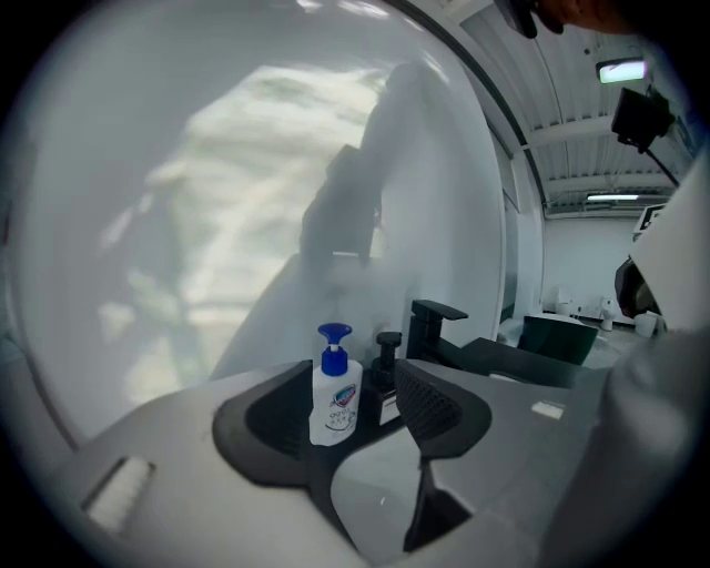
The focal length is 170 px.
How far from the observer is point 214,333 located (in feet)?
0.517

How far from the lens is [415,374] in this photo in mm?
71

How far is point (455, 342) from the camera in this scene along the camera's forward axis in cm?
42.8

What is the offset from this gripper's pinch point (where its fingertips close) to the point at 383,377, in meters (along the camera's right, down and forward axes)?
(0.032, 0.086, 0.113)

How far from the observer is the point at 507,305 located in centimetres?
154.8

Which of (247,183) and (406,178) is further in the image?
(406,178)

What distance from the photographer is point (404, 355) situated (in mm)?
319

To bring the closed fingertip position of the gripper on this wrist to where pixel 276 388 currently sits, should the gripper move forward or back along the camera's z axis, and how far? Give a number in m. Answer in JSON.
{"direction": "back", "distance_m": 0.053}

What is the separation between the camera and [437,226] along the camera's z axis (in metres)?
0.342

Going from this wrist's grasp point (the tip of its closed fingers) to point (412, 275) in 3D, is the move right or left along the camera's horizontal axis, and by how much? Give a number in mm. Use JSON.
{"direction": "right", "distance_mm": 100}

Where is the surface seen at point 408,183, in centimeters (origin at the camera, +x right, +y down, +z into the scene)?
(10.3, -19.2, 28.9)

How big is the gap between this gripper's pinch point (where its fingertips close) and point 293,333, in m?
0.134

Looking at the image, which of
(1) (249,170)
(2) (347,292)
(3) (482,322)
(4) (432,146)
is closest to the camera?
(1) (249,170)

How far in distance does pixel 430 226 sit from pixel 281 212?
291 mm

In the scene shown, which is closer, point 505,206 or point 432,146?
point 432,146

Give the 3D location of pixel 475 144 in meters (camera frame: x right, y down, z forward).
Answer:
(0.466, -0.538, 0.457)

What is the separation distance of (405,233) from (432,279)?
0.122 metres

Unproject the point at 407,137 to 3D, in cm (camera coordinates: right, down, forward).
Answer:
(11.0, -31.0, 28.1)

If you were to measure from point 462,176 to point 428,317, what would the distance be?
0.443 metres

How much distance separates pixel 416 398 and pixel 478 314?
1.906 feet

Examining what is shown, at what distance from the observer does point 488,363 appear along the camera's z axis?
13.81 inches

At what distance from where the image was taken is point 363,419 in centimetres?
21.4

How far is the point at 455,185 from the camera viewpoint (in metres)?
0.376

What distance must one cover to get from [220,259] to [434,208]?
0.395 metres

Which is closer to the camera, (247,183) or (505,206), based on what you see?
(247,183)

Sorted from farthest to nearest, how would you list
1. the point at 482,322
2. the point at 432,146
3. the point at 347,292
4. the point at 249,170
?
the point at 482,322 → the point at 432,146 → the point at 347,292 → the point at 249,170

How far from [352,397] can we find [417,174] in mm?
408
